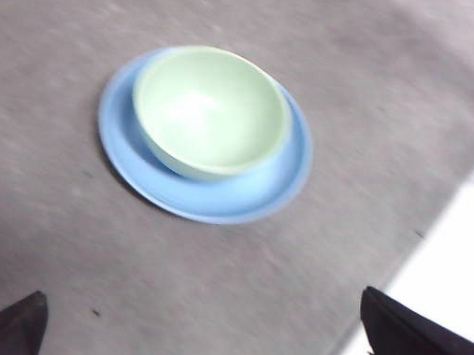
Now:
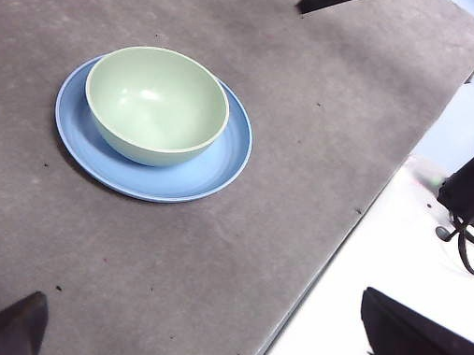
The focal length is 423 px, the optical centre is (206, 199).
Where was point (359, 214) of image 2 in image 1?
[419, 237]
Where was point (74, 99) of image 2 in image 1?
[119, 103]
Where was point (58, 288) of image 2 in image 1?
[95, 312]
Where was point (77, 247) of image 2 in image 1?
[116, 267]
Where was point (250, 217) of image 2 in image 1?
[301, 239]
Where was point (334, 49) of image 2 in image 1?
[401, 45]
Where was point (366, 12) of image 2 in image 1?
[438, 2]
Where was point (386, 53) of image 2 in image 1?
[459, 51]
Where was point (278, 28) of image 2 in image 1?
[340, 19]
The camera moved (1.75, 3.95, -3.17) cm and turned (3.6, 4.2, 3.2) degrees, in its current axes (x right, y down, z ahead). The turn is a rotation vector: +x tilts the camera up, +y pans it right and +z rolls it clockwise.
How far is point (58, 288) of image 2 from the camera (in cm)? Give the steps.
Same point in image 1: (95, 312)
Lens distortion: small
Corrected for the turn = (95, 312) rotated by (-3.6, -4.2, -3.2) degrees = (66, 351)
Disparity in y = 351 - 288 = 63 px
Pixels from centre = 351 - 199 = 152 px
Depth = (focal length * move down - pixels from centre * move ahead) / disparity = (423 * 3.95 - 152 * (-3.17)) / 63 = (1670.85 - (-481.84)) / 63 = 2152.69 / 63 = 34.2 cm
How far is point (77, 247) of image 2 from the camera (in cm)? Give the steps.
Same point in image 1: (116, 267)
Lens distortion: small
Corrected for the turn = (116, 267) rotated by (-3.6, -4.2, -3.2) degrees = (87, 302)
Disparity in y = 302 - 247 = 55 px
Pixels from centre = 302 - 199 = 103 px
Depth = (focal length * move down - pixels from centre * move ahead) / disparity = (423 * 3.95 - 103 * (-3.17)) / 55 = (1670.85 - (-326.51)) / 55 = 1997.36 / 55 = 36.3 cm
